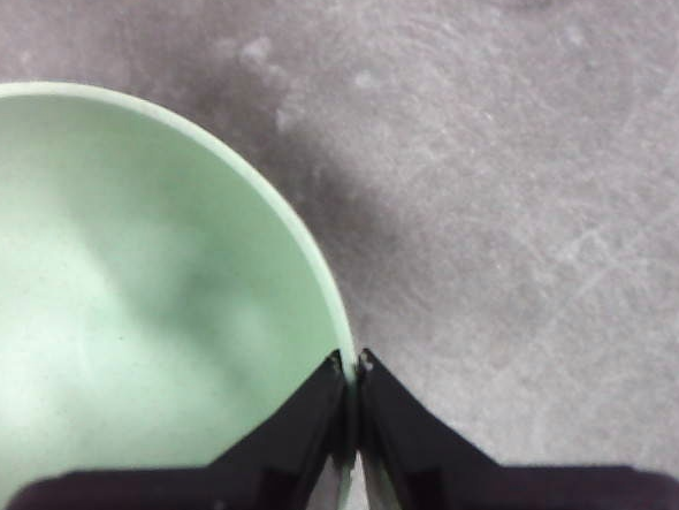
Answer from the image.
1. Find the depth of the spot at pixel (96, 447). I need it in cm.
16.3 cm
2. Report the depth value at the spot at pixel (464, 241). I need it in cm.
20.2 cm
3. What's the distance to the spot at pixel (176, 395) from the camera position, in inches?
6.6 in
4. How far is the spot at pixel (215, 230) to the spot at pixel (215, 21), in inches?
4.4 in
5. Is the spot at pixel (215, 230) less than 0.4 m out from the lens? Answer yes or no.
yes
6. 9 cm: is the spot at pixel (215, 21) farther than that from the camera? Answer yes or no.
yes
